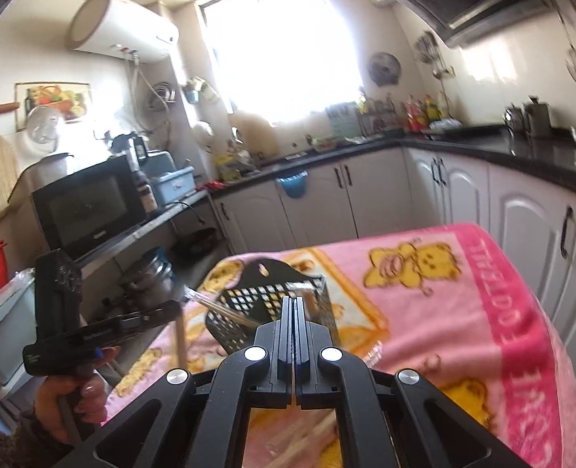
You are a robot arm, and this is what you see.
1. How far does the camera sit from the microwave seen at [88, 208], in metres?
0.6 meters.
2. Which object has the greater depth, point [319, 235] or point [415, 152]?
Point [319, 235].
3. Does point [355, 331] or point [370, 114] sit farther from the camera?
Point [370, 114].
